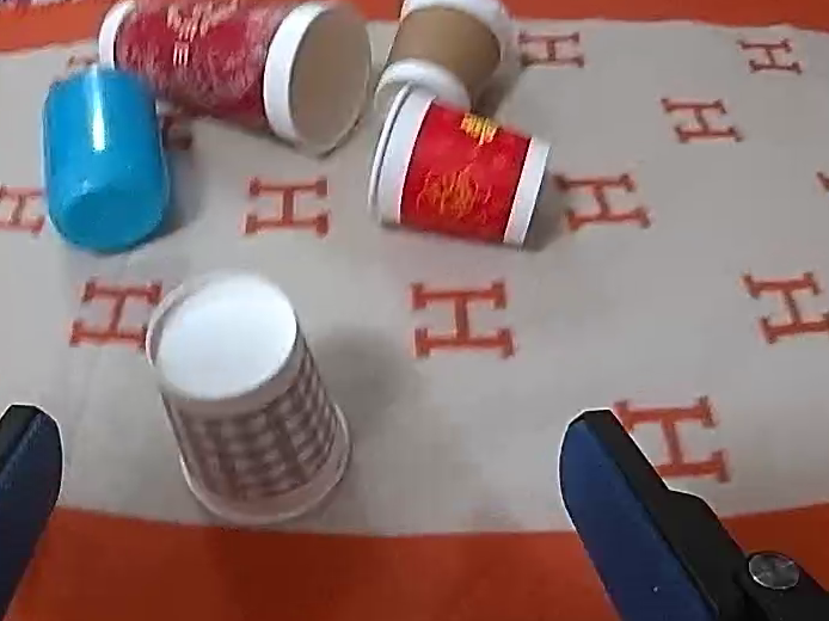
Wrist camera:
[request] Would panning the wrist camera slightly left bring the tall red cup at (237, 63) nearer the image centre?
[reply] Yes
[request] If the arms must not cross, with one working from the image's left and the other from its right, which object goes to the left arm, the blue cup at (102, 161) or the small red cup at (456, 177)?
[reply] The blue cup
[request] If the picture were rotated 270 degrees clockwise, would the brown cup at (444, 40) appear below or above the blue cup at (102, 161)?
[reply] Above
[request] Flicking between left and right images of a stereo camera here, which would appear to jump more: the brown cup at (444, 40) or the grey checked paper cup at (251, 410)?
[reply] The grey checked paper cup
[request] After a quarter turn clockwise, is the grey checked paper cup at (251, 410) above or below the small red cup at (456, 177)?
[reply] Above
